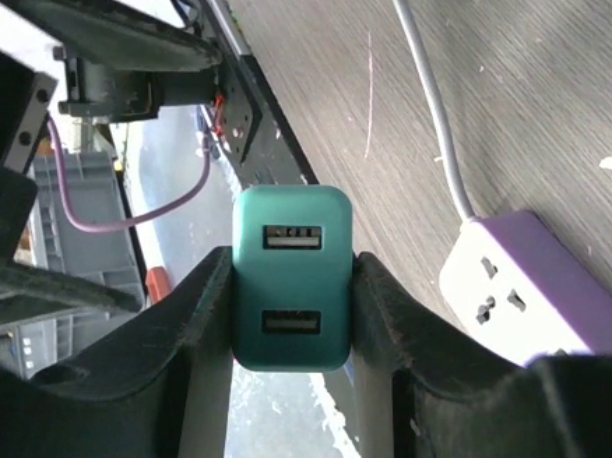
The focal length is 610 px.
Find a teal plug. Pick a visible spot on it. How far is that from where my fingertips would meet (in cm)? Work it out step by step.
Where the fingertips would meet: pixel (292, 261), depth ≈ 14.9 cm
Teal plug: pixel (292, 218), depth ≈ 12.7 cm
Forward = object depth − fingertip depth = 12.7 − 14.9 = -2.2 cm
Right of the fingertips ≈ 0.1 cm
Down from the fingertips ≈ -1.2 cm
Distance = √(forward² + right² + down²) = √((-2.2)² + 0.1² + (-1.2)²) = 2.5 cm
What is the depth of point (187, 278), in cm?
11.7
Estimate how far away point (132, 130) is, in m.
1.059
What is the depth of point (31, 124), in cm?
24.8
